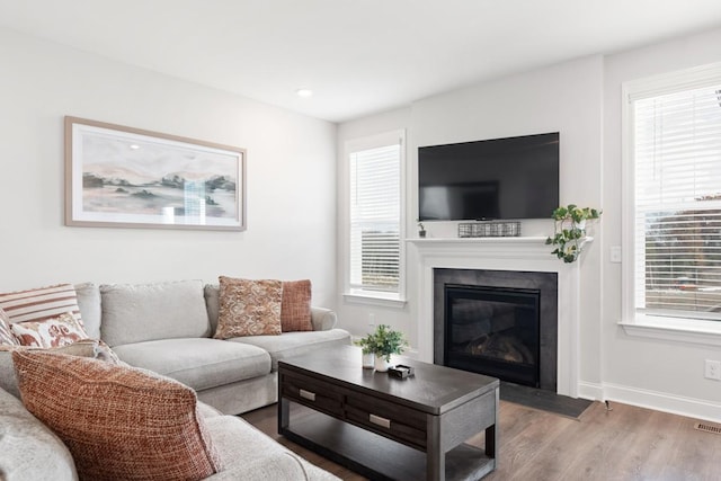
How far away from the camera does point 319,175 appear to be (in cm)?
517

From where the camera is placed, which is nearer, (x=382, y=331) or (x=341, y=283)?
(x=382, y=331)

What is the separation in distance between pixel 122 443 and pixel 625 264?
345cm

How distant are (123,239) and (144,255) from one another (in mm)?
207

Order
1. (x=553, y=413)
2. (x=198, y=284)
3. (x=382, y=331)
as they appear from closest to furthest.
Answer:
(x=382, y=331)
(x=553, y=413)
(x=198, y=284)

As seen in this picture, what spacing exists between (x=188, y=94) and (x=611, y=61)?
3.43 meters

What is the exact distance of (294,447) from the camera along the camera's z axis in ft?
8.65

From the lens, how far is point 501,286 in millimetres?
3889

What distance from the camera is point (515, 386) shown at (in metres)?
3.73

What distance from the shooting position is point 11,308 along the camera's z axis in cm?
263

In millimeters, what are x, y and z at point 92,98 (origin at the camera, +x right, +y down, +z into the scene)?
(-2000, -1061, 3430)

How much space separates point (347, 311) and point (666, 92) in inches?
140

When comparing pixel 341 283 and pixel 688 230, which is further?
pixel 341 283

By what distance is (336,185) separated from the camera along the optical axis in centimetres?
536

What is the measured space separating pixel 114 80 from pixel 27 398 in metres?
3.11

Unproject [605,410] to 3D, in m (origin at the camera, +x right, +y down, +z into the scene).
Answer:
(1.73, 1.20, 3.24)

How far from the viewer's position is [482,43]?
3.24 m

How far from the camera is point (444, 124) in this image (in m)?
4.32

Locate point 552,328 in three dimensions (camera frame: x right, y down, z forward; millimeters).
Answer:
(1516, 693, 3621)

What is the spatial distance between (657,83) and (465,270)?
6.57 feet

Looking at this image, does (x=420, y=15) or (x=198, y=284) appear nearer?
(x=420, y=15)

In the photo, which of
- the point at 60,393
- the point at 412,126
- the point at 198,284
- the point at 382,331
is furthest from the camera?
the point at 412,126

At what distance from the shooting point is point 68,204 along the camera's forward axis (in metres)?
3.29
